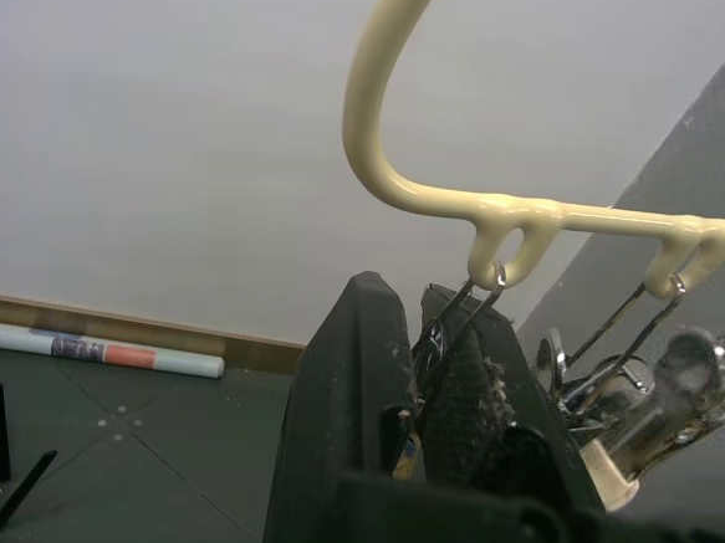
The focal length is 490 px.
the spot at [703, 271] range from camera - 117 mm
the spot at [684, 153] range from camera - 833 mm
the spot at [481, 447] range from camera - 64 mm
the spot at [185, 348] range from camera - 946 mm
